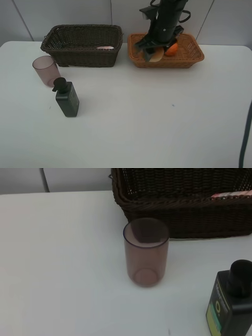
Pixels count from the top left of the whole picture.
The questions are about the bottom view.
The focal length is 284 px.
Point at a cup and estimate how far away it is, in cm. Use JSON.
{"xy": [145, 253], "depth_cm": 40.4}
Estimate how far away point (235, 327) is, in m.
0.357
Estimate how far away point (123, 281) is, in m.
0.479
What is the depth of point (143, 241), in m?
0.437
